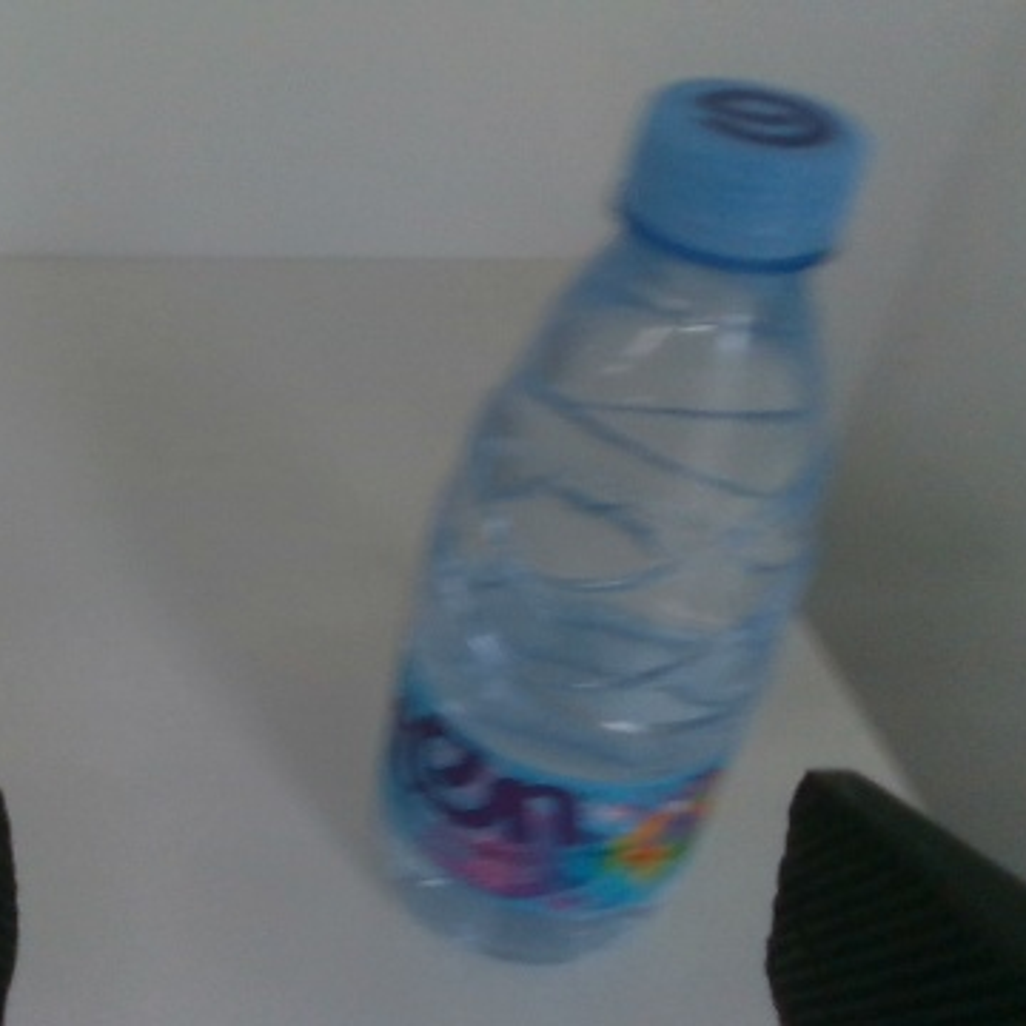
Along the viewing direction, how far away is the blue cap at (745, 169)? 16.6 cm, roughly.
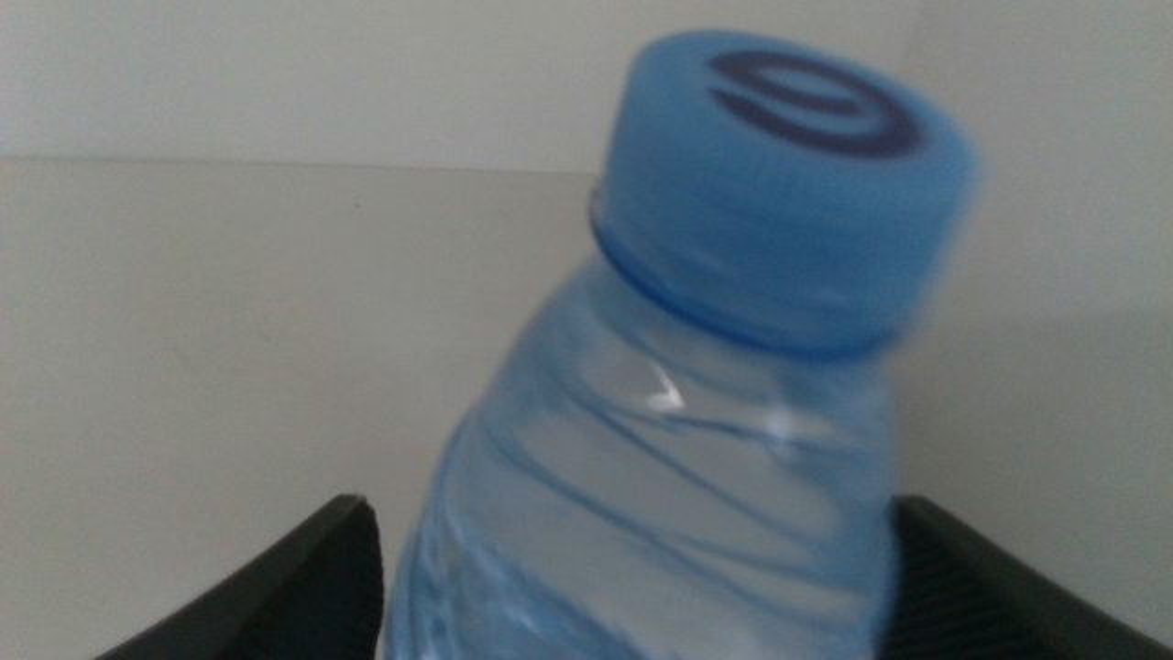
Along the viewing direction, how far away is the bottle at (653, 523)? 25.7 cm, roughly.
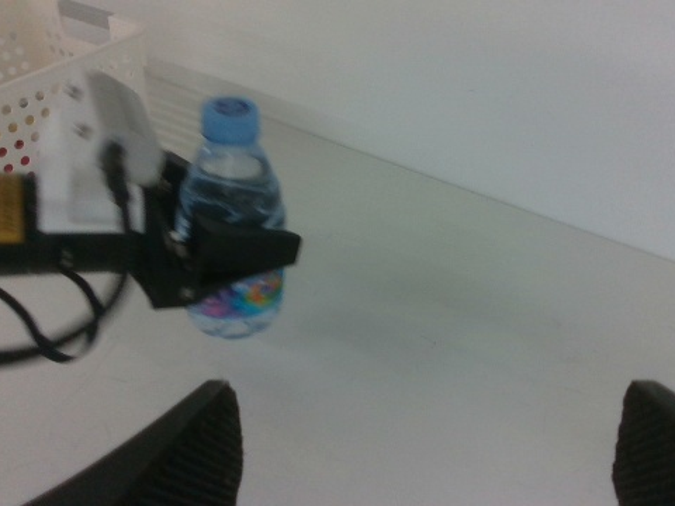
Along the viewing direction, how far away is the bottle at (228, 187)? 35.2 cm, roughly.
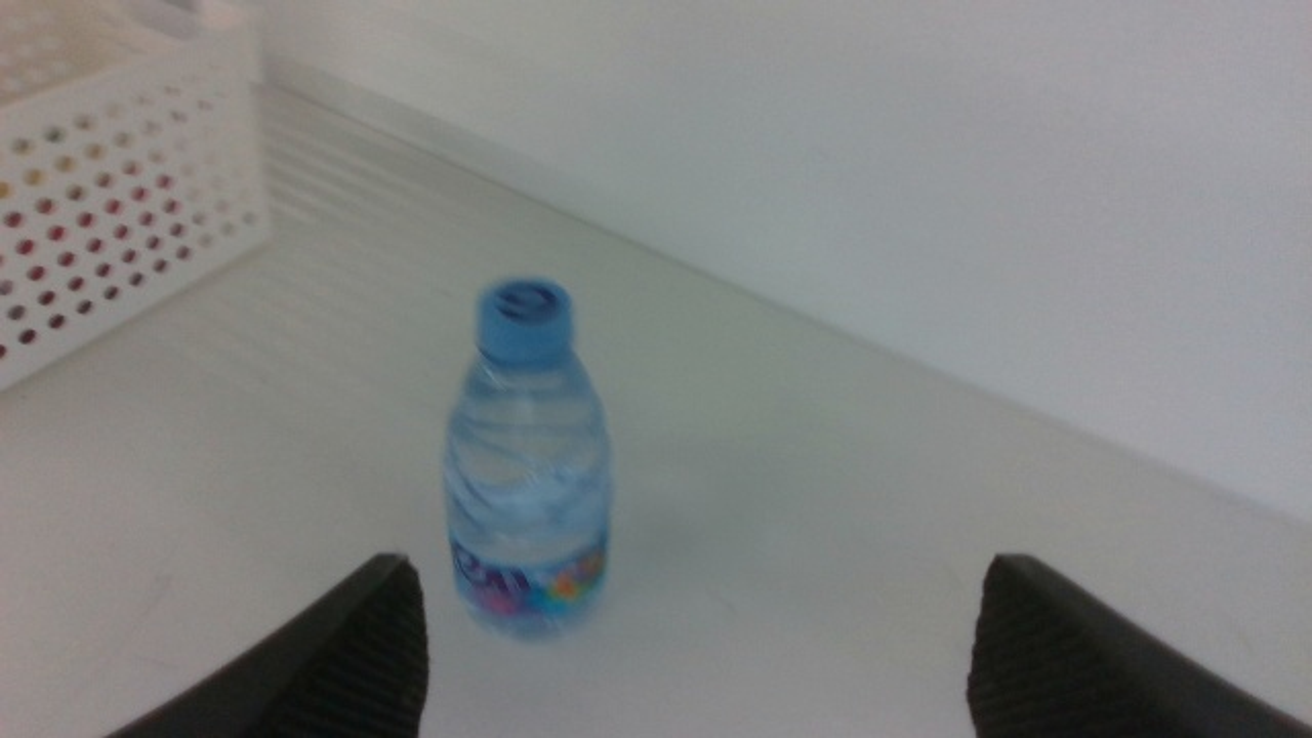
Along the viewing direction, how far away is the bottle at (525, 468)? 32.4 cm, roughly.
